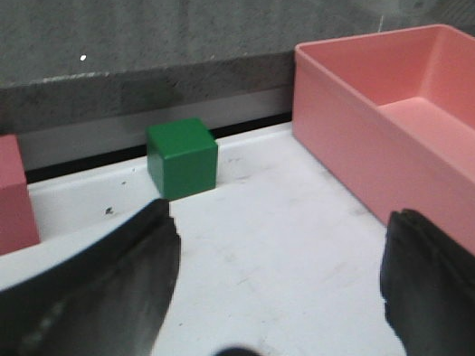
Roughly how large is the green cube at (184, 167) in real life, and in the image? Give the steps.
Real size ≈ 6.7 cm
Opposite edges: (175, 121), (190, 194)
Size in pixels = √((190 − 175)² + (194 − 121)²) = 75 px
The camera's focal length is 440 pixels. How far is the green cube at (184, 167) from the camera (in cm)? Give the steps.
Distance from the camera = focal length × real size ÷ size in pixels = 440 × 6.7 ÷ 75 = 39.3 cm
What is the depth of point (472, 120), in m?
0.55
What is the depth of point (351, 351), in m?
0.30
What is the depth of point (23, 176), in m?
0.31
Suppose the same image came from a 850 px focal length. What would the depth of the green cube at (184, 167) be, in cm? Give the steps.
Distance from the camera = focal length × real size ÷ size in pixels = 850 × 6.7 ÷ 75 = 75.9 cm
